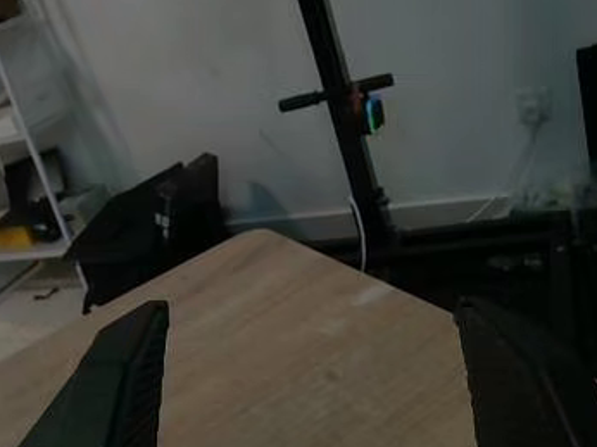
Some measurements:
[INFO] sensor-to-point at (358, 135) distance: 143 centimetres
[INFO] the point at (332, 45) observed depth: 136 centimetres
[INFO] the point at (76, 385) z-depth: 8 centimetres
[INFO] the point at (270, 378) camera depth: 49 centimetres
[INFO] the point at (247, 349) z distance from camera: 53 centimetres
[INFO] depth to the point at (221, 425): 46 centimetres
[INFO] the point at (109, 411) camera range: 8 centimetres
